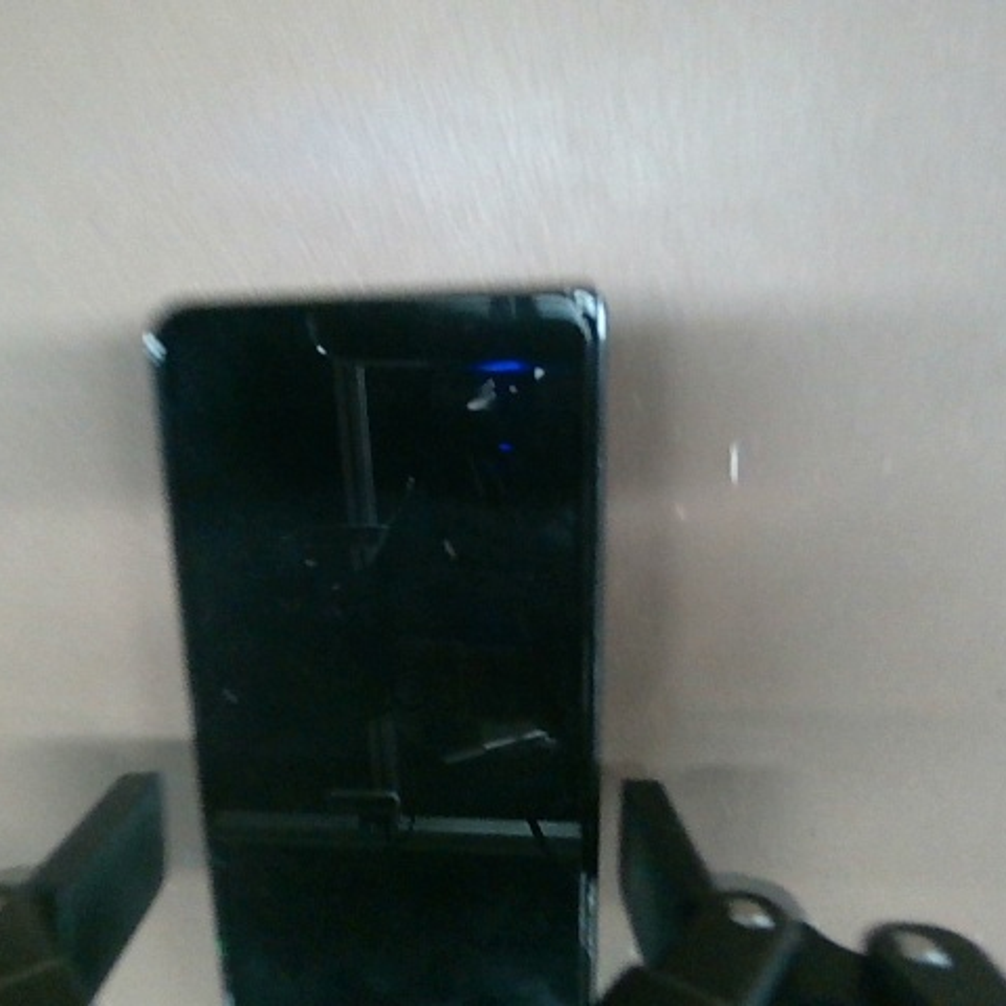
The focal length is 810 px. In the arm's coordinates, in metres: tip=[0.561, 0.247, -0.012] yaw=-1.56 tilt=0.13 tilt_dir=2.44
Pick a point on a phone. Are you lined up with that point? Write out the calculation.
Phone: pixel (386, 462)
Spot straight below the gripper: (400, 801)
Offset right in the picture ≈ 0.003 m
Offset up in the picture ≈ 0.073 m
Picture right, in the arm's axes = (cos(yaw), sin(yaw)) = (cos(-1.56), sin(-1.56)) = (0.011, -1.000)
Picture up, in the arm's axes = (-sin(yaw), cos(yaw)) = (1.000, 0.011)
Move = offset right * picture right + offset up * picture up = 0.003 * (0.011, -1.000) + 0.073 * (1.000, 0.011) = (0.073, -0.002) m
New position = tip + move = (0.561, 0.247) + (0.073, -0.002) = (0.634, 0.245) m
Distance to move = sqrt(0.073^2 + (-0.002)^2) = 0.073 m
Lined up (within 0.02 m)? 0.073 >= 0.02, so no
